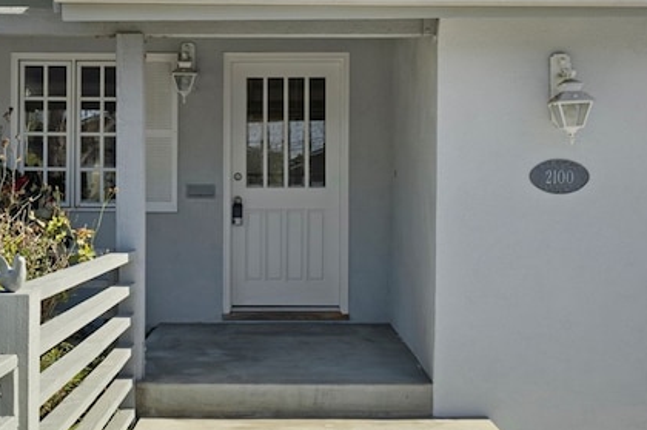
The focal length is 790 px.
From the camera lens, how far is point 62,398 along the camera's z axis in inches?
160

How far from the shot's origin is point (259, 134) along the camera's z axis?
6944mm

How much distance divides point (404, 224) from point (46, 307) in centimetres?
290

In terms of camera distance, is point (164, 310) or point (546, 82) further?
point (164, 310)

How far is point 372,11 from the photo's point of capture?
482cm

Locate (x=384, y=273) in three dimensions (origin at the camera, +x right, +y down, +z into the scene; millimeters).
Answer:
(531, 514, 6965)

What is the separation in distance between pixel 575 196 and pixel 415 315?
1.43 metres

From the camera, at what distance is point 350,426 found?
480 cm

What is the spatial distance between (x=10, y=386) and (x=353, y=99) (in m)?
4.70

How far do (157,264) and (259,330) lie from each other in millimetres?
1115

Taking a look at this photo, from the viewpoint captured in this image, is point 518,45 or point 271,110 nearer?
point 518,45

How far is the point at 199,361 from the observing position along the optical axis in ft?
18.1

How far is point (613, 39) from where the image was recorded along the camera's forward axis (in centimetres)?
504

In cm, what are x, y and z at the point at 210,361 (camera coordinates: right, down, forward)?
(-80, 103, 551)

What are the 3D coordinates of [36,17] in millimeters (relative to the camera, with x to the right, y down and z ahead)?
(-1848, -1269, 4938)

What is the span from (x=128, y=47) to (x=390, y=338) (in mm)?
3058

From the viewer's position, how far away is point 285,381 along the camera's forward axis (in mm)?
5040

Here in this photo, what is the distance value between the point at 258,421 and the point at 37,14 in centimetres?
293

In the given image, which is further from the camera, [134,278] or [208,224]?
[208,224]

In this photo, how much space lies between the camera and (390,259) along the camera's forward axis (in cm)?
686

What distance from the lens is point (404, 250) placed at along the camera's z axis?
6200 mm
